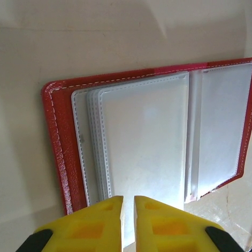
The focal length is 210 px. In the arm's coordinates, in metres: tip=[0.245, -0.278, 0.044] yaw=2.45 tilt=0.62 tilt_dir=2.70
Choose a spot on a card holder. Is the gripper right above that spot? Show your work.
Card holder: pixel (61, 139)
Where the gripper would land: (111, 190)
Offset right in the image ≈ -0.020 m
Offset up in the image ≈ 0.030 m
Image right, in the arm's axes = (cos(yaw), sin(yaw)) = (cos(2.45), sin(2.45)) = (-0.770, 0.638)
Image up, in the arm's axes = (-sin(yaw), cos(yaw)) = (-0.638, -0.770)
Move = offset right × image right + offset up × image up = -0.020 × (-0.770, 0.638) + 0.030 × (-0.638, -0.770) = (-0.004, -0.036) m
Target = tip + move = (0.245, -0.278) + (-0.004, -0.036) = (0.241, -0.314) m
Distance to move = √((-0.004)² + (-0.036)²) = 0.036 m
Lined up (within 0.02 m)? 0.036 ≥ 0.02, so no
